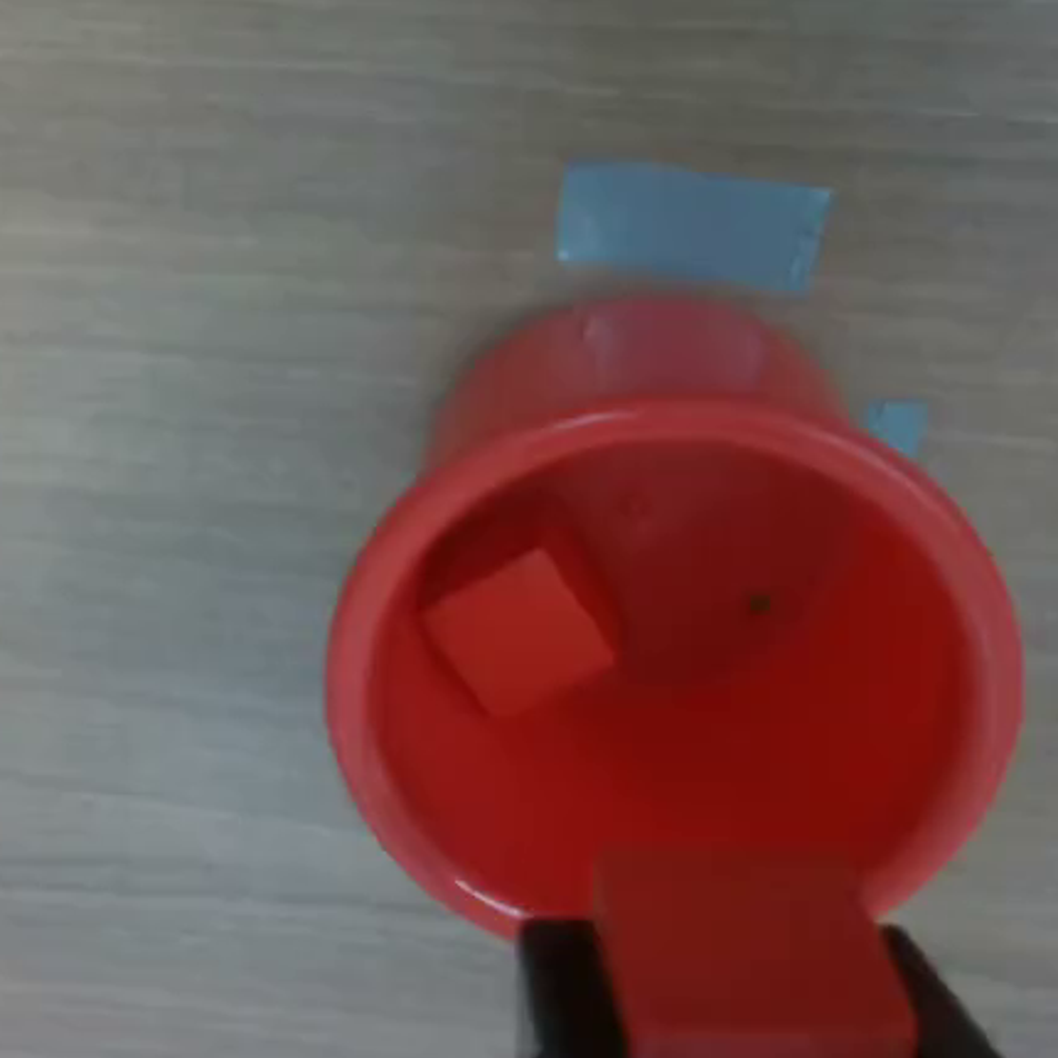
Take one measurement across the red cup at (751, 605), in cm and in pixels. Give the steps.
True size ≈ 8.9 cm
Endpoints: (333, 625), (1007, 594)
Size in the image = sqrt((1007 - 333)^2 + (625 - 594)^2) = 675 px
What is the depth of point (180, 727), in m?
0.307
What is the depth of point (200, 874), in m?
0.323
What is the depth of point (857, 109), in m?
0.244
